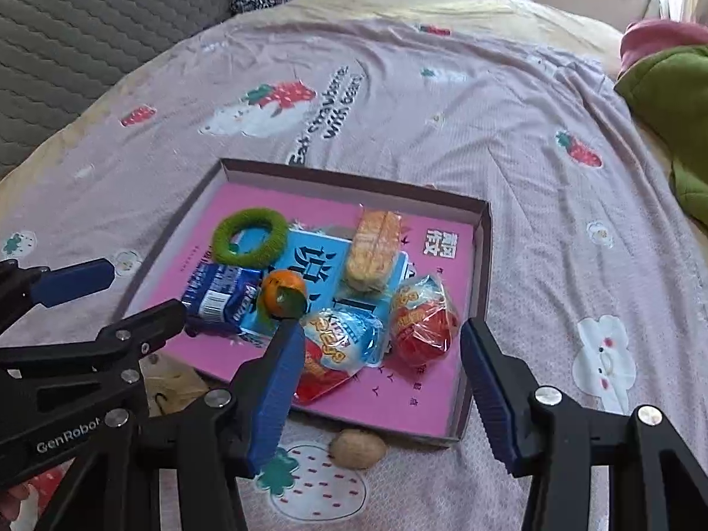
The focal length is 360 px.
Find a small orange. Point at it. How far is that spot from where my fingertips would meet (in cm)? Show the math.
Where the fingertips would meet: at (388, 333), depth ≈ 12.9 cm
Small orange: at (282, 288), depth ≈ 26.6 cm
Forward = object depth - fingertip depth = 26.6 - 12.9 = 13.7 cm
Right of the fingertips ≈ -7.9 cm
Down from the fingertips ≈ 0.5 cm
Distance = sqrt(forward^2 + right^2 + down^2) = sqrt(13.7^2 + (-7.9)^2 + 0.5^2) = 15.8 cm
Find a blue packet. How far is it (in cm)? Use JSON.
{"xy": [220, 293], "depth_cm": 27.0}
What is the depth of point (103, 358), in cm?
9.7
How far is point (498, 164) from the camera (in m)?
0.42
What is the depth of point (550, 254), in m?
0.33
